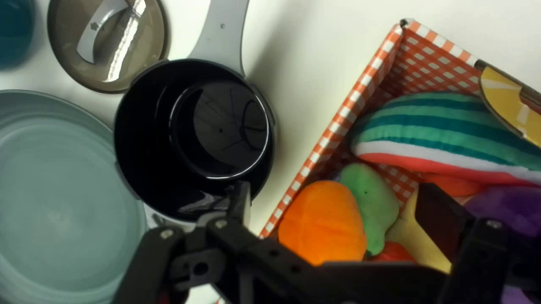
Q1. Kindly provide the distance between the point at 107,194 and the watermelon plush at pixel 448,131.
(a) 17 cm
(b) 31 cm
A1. (b) 31 cm

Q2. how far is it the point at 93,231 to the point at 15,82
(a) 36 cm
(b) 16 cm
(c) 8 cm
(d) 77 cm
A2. (b) 16 cm

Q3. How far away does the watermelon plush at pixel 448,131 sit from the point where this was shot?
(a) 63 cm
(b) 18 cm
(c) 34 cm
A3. (b) 18 cm

